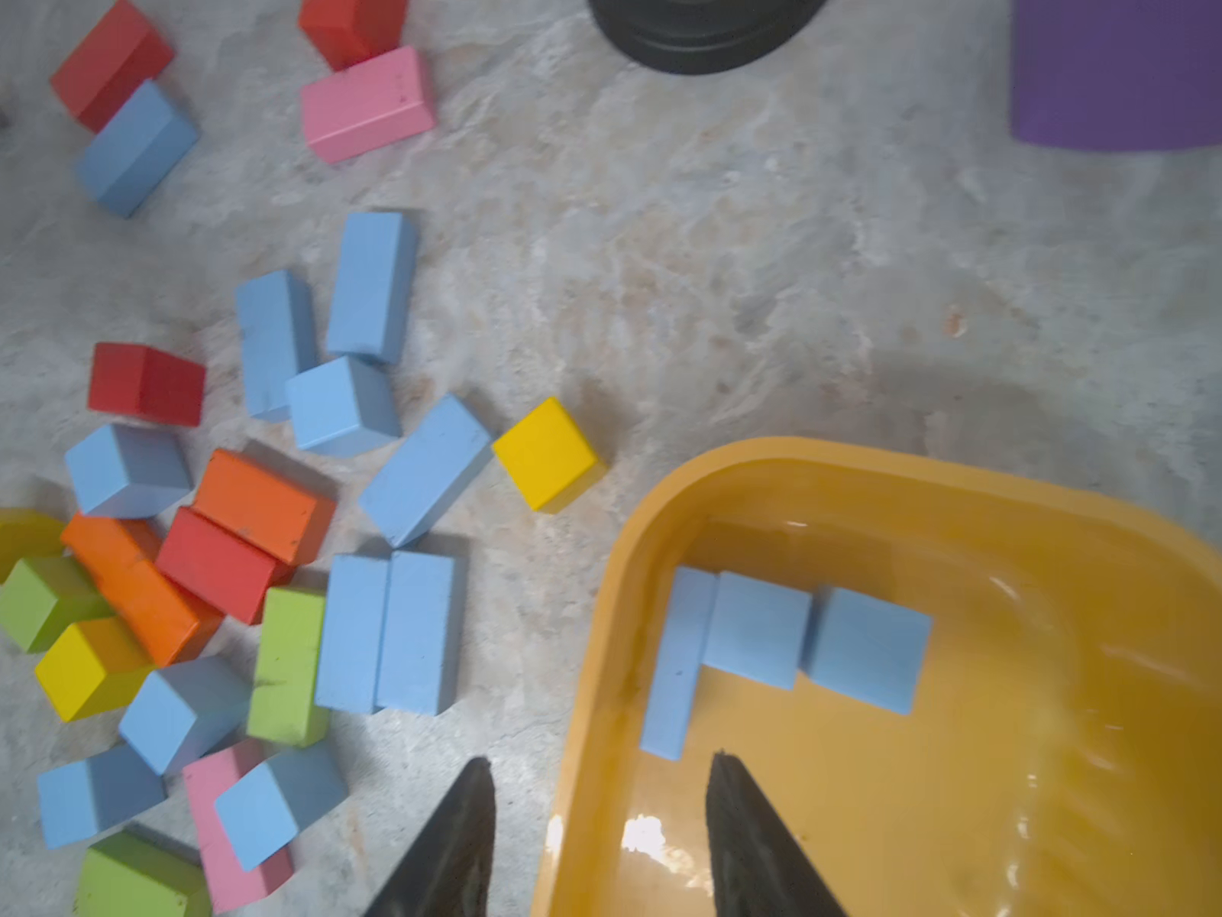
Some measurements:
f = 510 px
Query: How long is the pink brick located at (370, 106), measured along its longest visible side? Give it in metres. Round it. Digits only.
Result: 0.07
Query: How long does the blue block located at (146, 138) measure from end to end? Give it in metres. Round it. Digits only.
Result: 0.06
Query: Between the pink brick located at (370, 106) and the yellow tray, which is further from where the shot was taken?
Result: pink brick
